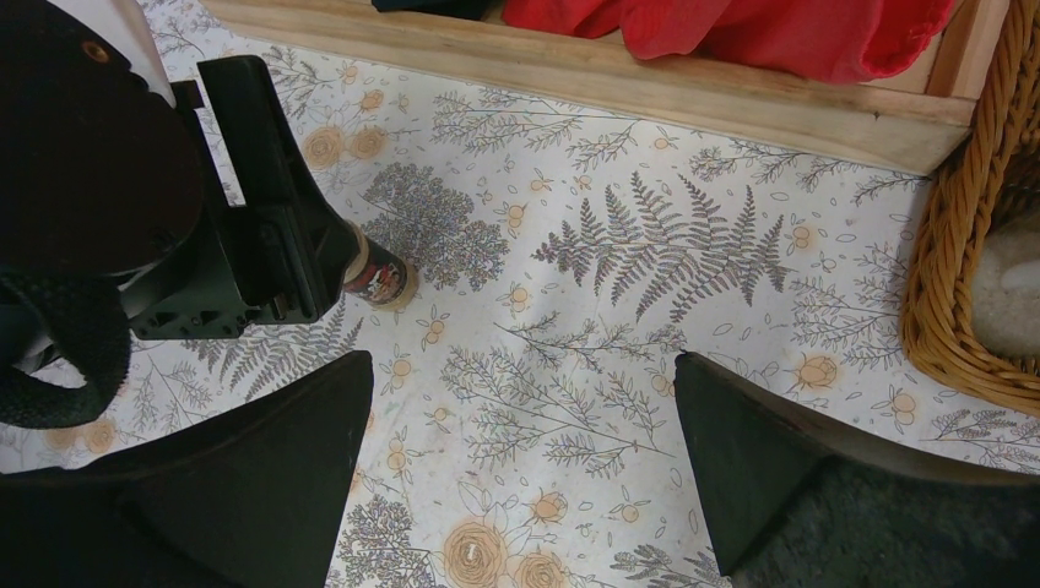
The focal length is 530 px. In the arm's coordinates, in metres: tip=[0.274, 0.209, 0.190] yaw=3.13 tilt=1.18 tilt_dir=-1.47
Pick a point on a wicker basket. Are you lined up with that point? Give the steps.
Wicker basket: pixel (987, 180)
Going straight down, the gripper lands at: (602, 412)
Error right in the image ≈ 0.190 m
Error up in the image ≈ 0.098 m
Image right, in the arm's axes = (cos(yaw), sin(yaw)) = (cos(3.13), sin(3.13)) = (-1.000, 0.012)
Image up, in the arm's axes = (-sin(yaw), cos(yaw)) = (-0.012, -1.000)
Move = error right * image right + error up * image up = 0.190 * (-1.000, 0.012) + 0.098 * (-0.012, -1.000) = (-0.191, -0.096) m
Target = tip + move = (0.274, 0.209) + (-0.191, -0.096) = (0.083, 0.113) m
Length of the move = sqrt((-0.191)^2 + (-0.096)^2) = 0.214 m
Lined up (within 0.02 m)? 0.214 >= 0.02, so no
